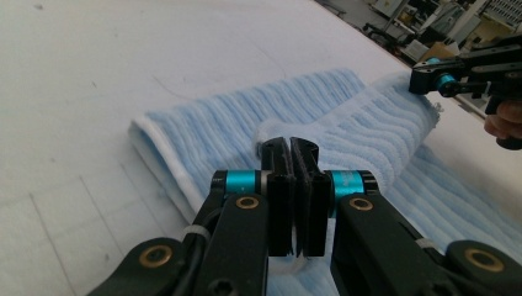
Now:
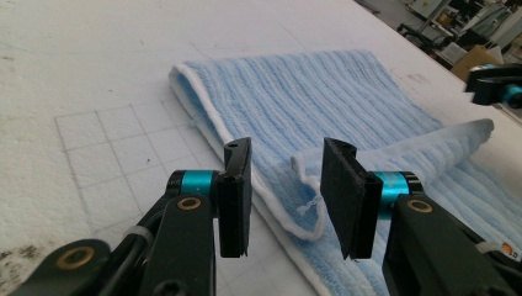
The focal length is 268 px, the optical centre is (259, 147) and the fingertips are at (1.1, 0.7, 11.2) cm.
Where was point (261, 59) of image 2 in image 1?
[238, 95]
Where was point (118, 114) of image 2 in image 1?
[64, 193]
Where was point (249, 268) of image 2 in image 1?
out of view
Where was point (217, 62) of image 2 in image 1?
[186, 107]
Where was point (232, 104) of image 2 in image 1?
[207, 160]
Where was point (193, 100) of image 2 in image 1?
[161, 162]
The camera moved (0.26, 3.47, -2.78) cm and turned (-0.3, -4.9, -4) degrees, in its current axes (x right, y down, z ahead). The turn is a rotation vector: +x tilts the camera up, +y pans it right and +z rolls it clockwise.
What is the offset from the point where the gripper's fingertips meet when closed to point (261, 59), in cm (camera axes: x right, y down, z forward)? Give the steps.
Same point in image 1: (238, 95)
Lens distortion: small
With the camera's turn undone = (238, 95) rotated by (0.3, 4.9, 4) degrees = (265, 93)
Shift in y = 93 - 59 = 34 px
Pixels from centre = 93 - 147 = -54 px
Depth = (focal length * move down - pixels from centre * move ahead) / shift = (268 * 3.47 - (-54) * (-2.78)) / 34 = (929.96 - 150.12) / 34 = 779.84 / 34 = 22.9 cm
Right of the camera = (x - centre x) * depth / focal length = (261 - 259) * 22.9 / 268 = 0.2 cm
Down from the camera = (y - centre y) * depth / focal length = (59 - 147) * 22.9 / 268 = -7.5 cm
From the fingertips = (right, down, depth) - fingertips = (0.2, -7.5, 22.9) - (1.1, 0.7, 11.2) = (-0.9, -8.2, 11.7) cm
Is that point where the fingertips would close? no
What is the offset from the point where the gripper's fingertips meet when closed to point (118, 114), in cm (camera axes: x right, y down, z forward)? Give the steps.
Same point in image 1: (64, 193)
Lens distortion: small
With the camera's turn undone = (64, 193) rotated by (0.3, 4.9, 4) degrees = (95, 177)
Shift in y = 177 - 114 = 63 px
Pixels from centre = 177 - 147 = 30 px
Depth = (focal length * move down - pixels from centre * move ahead) / shift = (268 * 3.47 - 30 * (-2.78)) / 63 = (929.96 - (-83.4)) / 63 = 1013.36 / 63 = 16.1 cm
Right of the camera = (x - centre x) * depth / focal length = (118 - 259) * 16.1 / 268 = -8.5 cm
Down from the camera = (y - centre y) * depth / focal length = (114 - 147) * 16.1 / 268 = -2.0 cm
From the fingertips = (right, down, depth) - fingertips = (-8.5, -2.0, 16.1) - (1.1, 0.7, 11.2) = (-9.6, -2.7, 4.9) cm
Is that point where the fingertips would close? no
